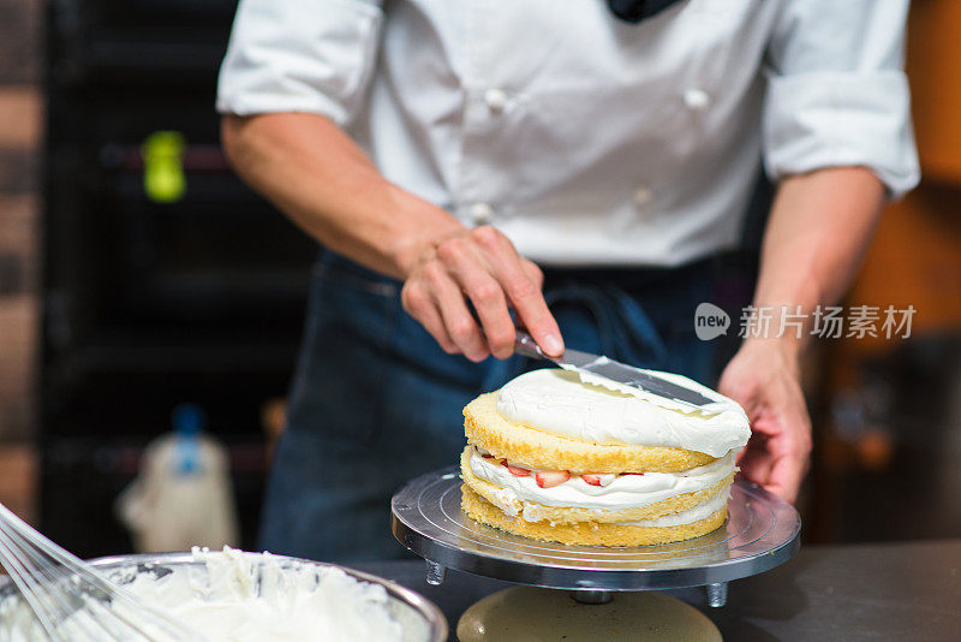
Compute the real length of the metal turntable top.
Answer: Around 29.5 centimetres.
